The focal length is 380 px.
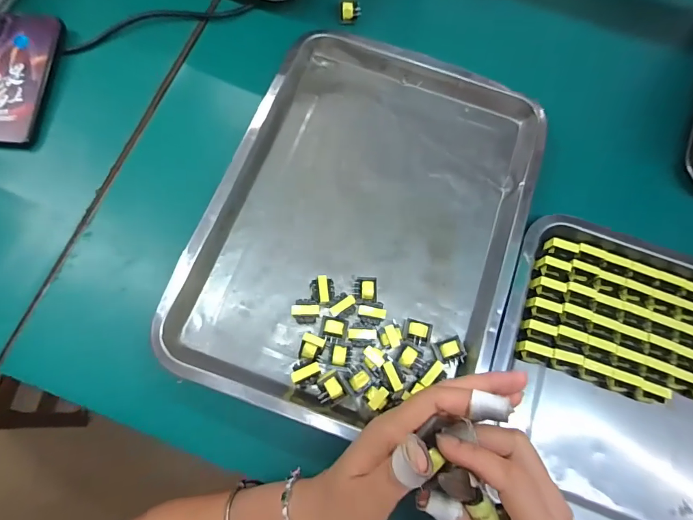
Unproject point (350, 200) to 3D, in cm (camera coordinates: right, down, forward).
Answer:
(0.5, -6.0, 38.9)

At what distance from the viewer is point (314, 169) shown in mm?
396

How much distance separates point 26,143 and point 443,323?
463mm

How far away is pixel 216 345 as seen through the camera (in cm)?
33.8

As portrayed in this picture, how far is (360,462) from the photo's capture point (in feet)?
0.748

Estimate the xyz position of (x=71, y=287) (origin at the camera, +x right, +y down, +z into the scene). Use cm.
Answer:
(-25.7, 2.6, 35.8)

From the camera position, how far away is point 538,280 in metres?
0.351

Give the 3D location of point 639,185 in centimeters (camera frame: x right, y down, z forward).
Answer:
(55.8, -14.1, 73.1)

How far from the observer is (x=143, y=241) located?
389 mm

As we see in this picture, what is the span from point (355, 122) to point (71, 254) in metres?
0.308

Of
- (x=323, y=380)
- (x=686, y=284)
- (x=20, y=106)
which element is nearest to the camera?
(x=323, y=380)

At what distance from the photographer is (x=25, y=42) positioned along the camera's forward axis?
41.6 cm

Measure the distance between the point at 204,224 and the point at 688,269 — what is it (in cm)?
46.0

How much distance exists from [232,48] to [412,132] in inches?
9.07

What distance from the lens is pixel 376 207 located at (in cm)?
38.8

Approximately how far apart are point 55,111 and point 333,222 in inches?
12.99

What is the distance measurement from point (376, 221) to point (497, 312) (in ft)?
0.463

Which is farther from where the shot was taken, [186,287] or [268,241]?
[268,241]

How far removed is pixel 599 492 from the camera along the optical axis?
313mm

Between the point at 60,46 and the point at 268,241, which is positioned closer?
the point at 268,241

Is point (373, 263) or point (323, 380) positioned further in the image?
point (373, 263)

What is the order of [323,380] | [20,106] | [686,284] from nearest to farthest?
[323,380] → [686,284] → [20,106]

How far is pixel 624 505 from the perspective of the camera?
1.017 feet
